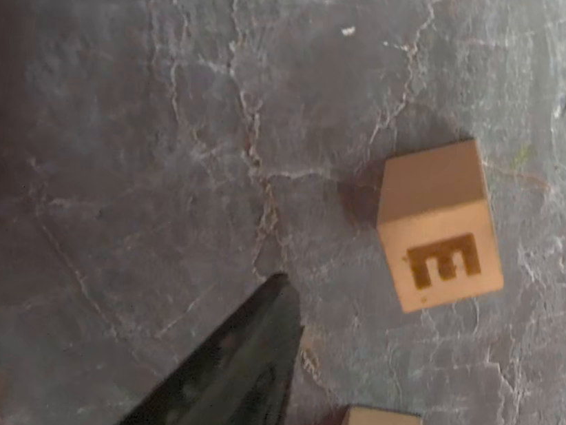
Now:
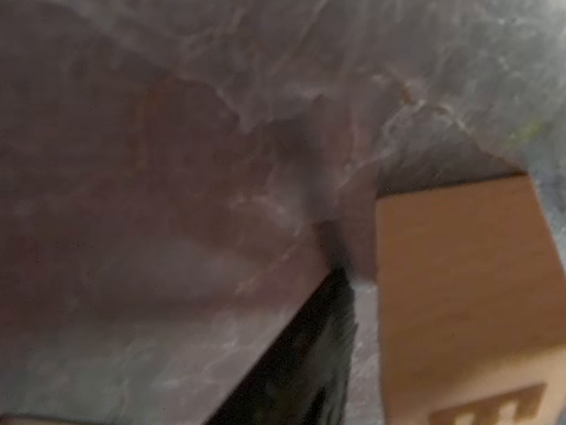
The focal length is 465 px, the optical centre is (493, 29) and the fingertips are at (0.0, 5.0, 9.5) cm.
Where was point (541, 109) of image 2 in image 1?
[522, 139]
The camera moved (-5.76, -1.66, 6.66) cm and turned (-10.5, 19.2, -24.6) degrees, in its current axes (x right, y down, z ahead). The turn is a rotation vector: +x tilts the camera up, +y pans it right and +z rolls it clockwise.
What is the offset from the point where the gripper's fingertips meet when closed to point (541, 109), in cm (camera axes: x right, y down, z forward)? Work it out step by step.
Match in image 1: (522, 139)
Lens distortion: small
Without the rotation = (522, 139) rotated by (10.5, -19.2, 24.6) degrees = (336, 25)
Shift in x = 336 − 541 = -205 px
Pixels from centre = 336 − 493 = -157 px
Depth = (focal length × move right − pixels from centre × move ahead) ÷ shift = (465 × (-5.76) − (-157) × 6.66) ÷ (-205) = (-2678.4 − (-1045.62)) ÷ (-205) = -1632.78 ÷ (-205) = 8.0 cm
Right of the camera = (x − centre x) × depth ÷ focal length = (541 − 493) × 8.0 ÷ 465 = 0.8 cm
Down from the camera = (y − centre y) × depth ÷ focal length = (109 − 29) × 8.0 ÷ 465 = 1.4 cm
Offset = (right, down, depth) − fingertips = (0.8, 1.4, 8.0) − (0.0, 5.0, 9.5) = (0.8, -3.6, -1.5) cm
Between the fingers? no
